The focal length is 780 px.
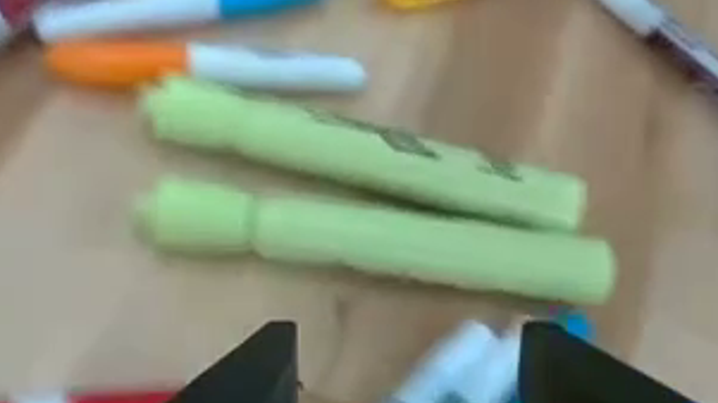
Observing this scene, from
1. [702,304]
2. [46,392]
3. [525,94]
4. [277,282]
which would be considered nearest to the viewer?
[46,392]

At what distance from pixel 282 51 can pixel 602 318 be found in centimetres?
12.0

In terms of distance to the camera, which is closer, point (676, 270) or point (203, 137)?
point (203, 137)

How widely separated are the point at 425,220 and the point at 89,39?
107 mm

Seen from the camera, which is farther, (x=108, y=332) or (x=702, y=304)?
(x=702, y=304)

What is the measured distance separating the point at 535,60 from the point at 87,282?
0.500 feet

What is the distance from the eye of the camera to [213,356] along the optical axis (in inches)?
7.36

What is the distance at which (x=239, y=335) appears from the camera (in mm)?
191

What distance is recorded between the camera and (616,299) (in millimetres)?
216

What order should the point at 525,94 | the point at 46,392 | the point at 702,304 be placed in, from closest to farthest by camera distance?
the point at 46,392, the point at 702,304, the point at 525,94

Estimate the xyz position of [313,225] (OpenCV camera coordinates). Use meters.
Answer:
(-0.011, 0.006, 0.192)

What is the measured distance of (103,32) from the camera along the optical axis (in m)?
0.217

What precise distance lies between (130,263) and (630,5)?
0.181 metres

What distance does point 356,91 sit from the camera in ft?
0.756

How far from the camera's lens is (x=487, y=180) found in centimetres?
20.6

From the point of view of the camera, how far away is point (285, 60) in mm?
219

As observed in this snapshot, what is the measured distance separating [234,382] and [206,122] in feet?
0.414

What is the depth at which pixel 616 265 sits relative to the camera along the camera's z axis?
0.221m

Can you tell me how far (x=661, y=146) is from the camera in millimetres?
244

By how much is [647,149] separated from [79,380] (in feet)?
0.585

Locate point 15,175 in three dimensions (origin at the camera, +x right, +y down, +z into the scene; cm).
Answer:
(-8.9, -0.7, 19.8)

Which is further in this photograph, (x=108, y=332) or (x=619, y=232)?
(x=619, y=232)

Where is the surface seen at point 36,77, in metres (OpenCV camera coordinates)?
(-0.089, -0.034, 0.211)
